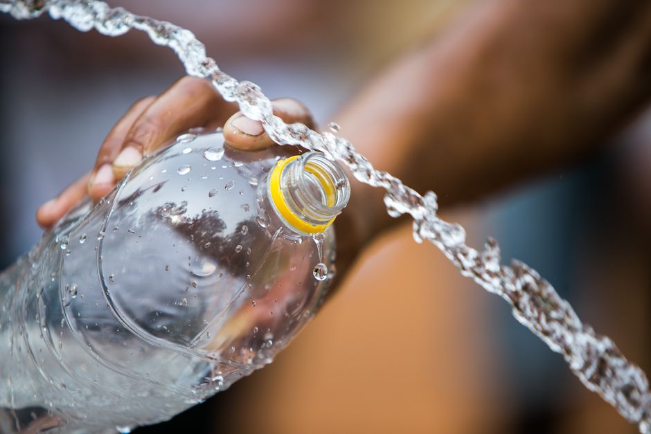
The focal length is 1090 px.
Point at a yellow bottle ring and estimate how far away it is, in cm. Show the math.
Pixel: (283, 201)
Endpoints: (276, 163), (320, 232)
Span in the image = √((320 - 276)² + (232 - 163)²) = 82 px
True span ≈ 2.8 cm
Distance from the camera = focal length · true span / span in the image = 1090 · 2.8 / 82 = 37.2 cm
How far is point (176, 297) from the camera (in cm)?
39.8
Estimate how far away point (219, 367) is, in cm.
41.7
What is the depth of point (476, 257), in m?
0.43
